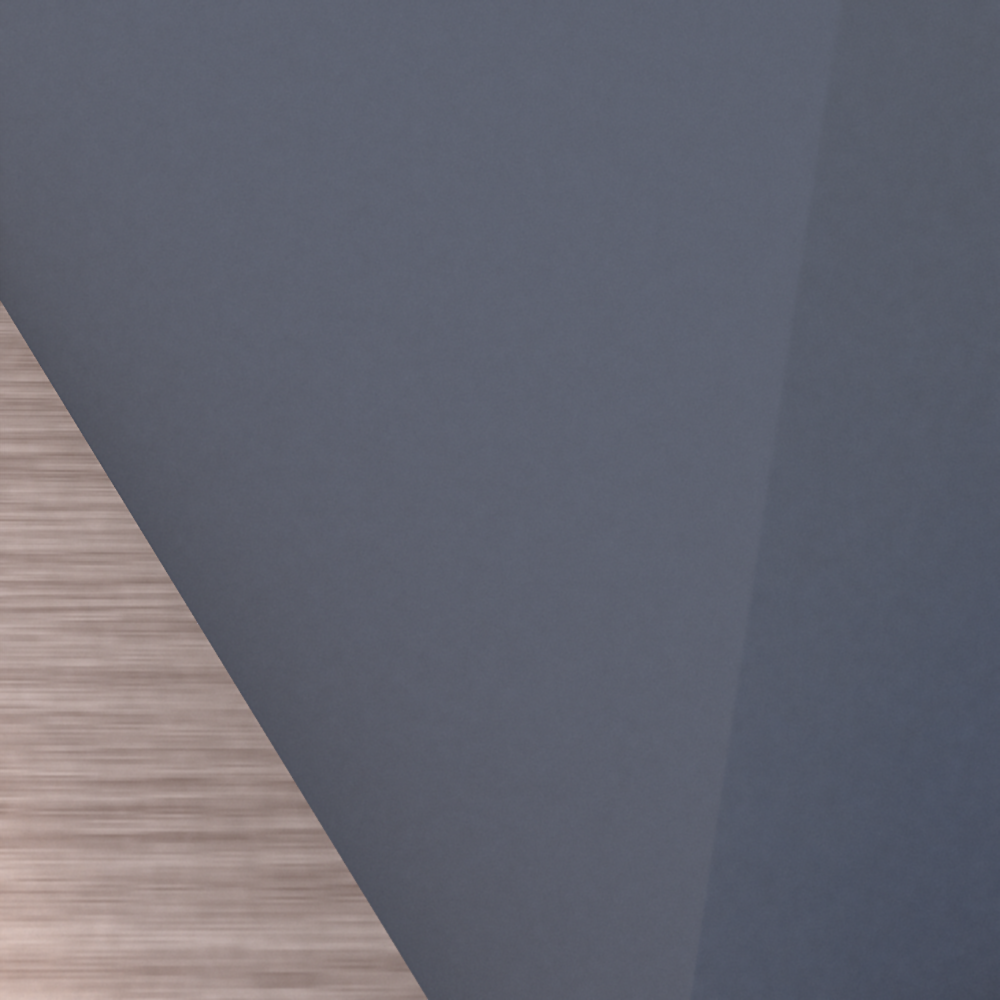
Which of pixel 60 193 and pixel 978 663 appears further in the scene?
pixel 60 193

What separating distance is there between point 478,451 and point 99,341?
170 mm

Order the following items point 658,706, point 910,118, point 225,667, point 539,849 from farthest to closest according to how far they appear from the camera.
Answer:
point 225,667
point 539,849
point 658,706
point 910,118

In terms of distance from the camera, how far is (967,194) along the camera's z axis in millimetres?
175

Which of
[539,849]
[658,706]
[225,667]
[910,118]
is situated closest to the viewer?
[910,118]

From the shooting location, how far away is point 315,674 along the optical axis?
333 millimetres

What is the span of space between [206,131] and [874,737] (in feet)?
0.447

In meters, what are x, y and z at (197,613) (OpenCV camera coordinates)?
(-0.056, 0.021, 0.391)

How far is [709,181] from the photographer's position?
179 mm

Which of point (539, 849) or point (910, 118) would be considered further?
point (539, 849)

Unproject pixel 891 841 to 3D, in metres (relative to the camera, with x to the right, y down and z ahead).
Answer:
(0.044, 0.039, 0.238)

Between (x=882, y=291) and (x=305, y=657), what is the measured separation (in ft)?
0.575

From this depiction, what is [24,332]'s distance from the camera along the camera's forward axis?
0.454m

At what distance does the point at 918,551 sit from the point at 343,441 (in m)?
0.103

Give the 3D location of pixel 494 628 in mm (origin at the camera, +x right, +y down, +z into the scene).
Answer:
(-1, 16, 256)

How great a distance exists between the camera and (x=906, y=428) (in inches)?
7.52

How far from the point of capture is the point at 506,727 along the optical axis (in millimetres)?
263

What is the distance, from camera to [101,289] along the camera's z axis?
0.381m

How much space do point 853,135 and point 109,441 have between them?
0.271m

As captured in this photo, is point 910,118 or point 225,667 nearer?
point 910,118

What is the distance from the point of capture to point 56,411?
1.441 ft

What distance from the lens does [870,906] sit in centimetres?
24.5

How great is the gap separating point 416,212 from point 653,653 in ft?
0.193
